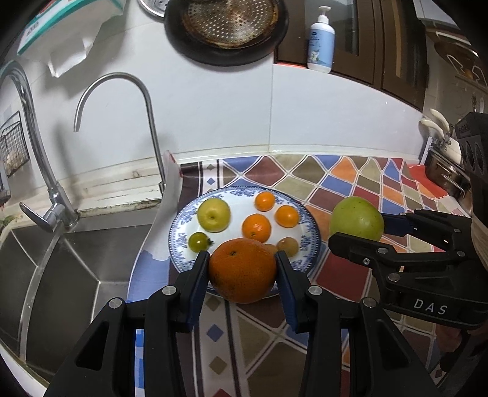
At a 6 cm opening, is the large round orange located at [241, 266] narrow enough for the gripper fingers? yes
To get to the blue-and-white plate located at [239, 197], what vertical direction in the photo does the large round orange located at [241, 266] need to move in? up
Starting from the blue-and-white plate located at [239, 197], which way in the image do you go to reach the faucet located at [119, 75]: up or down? up
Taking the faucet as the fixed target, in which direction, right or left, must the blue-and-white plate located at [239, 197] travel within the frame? left
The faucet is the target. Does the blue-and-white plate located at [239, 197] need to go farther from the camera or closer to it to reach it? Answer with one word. closer
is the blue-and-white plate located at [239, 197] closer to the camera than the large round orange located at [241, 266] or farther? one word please farther
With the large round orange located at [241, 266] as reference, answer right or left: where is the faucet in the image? left
